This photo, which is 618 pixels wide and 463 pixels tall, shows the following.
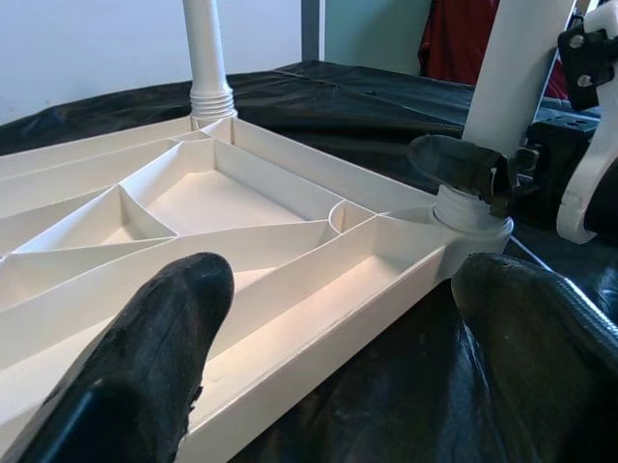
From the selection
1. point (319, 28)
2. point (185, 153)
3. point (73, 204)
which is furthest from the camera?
point (319, 28)

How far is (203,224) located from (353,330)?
16.1cm

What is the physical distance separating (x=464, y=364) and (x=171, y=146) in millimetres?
324

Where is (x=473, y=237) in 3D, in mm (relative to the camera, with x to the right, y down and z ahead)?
(98, 4, 242)

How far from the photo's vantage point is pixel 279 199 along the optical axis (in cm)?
33.3

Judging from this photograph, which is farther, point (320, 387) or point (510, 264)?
point (320, 387)

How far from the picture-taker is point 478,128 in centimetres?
22.3

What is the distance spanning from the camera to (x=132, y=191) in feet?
1.009

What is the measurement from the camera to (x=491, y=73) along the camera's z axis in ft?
0.685

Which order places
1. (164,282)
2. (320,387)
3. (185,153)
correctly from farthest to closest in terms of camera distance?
(185,153) > (320,387) > (164,282)

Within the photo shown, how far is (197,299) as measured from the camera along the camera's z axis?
82 millimetres

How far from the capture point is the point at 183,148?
374 millimetres

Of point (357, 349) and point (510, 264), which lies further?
point (357, 349)

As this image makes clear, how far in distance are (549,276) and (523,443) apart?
0.032m

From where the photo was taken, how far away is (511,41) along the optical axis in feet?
0.645

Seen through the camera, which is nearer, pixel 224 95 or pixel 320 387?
pixel 320 387

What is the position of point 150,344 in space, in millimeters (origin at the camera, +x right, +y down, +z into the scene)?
(-26, 18, 64)

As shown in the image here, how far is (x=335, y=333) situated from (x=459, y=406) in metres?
0.067

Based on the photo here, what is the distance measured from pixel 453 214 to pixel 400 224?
33mm

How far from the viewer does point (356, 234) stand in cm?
25.1

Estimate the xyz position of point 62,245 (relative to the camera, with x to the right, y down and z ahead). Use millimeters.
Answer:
(-162, 9, 253)

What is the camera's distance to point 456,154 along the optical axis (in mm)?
221

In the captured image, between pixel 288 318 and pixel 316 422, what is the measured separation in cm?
5.9
